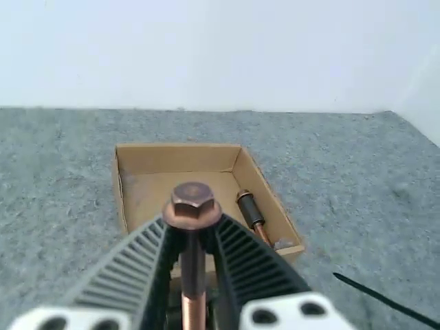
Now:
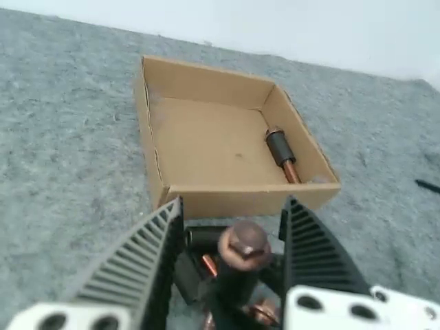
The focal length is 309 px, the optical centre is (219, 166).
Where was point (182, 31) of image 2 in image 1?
[156, 102]
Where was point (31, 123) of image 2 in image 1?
[19, 222]
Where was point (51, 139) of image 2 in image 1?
[38, 236]
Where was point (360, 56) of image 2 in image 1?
[325, 99]
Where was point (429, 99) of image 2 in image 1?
[397, 129]
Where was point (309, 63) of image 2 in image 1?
[278, 112]
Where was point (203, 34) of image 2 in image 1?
[175, 101]
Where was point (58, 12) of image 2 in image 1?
[40, 103]
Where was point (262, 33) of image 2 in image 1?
[230, 93]
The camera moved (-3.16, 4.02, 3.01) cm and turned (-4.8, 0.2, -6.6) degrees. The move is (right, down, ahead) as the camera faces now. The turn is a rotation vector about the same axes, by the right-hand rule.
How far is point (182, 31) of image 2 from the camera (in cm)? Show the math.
In image 1: (156, 102)
Lens distortion: small
Corrected for the turn = (156, 102) rotated by (4.8, -0.2, 6.6) degrees = (163, 67)
Disparity in y = 67 - 31 = 36 px
Pixels from centre = 67 - 166 = -99 px
Depth = (focal length * move down - pixels from centre * move ahead) / disparity = (309 * 4.02 - (-99) * 3.01) / 36 = (1242.18 - (-297.99)) / 36 = 1540.17 / 36 = 42.8 cm
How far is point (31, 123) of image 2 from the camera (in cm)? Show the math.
In image 1: (19, 222)
Lens distortion: small
Corrected for the turn = (19, 222) rotated by (4.8, -0.2, 6.6) degrees = (16, 173)
Disparity in y = 173 - 123 = 50 px
Pixels from centre = 173 - 166 = 7 px
Depth = (focal length * move down - pixels from centre * move ahead) / disparity = (309 * 4.02 - 7 * 3.01) / 50 = (1242.18 - 21.07) / 50 = 1221.11 / 50 = 24.4 cm
